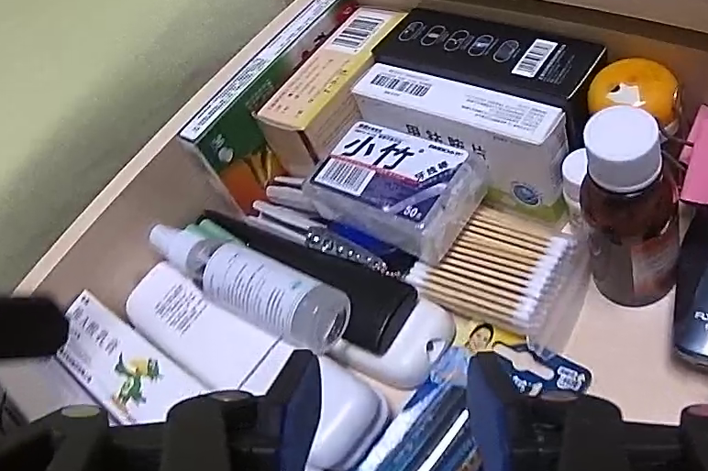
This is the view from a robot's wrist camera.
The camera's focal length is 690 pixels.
- Check whether the width of the white cap at column 622, row 136 is under 1 centimetre. (yes/no)
- no
- How far does the white cap at column 622, row 136 lie from the point of view of this shot? (Unit: centimeters)
- roughly 25.0 centimetres
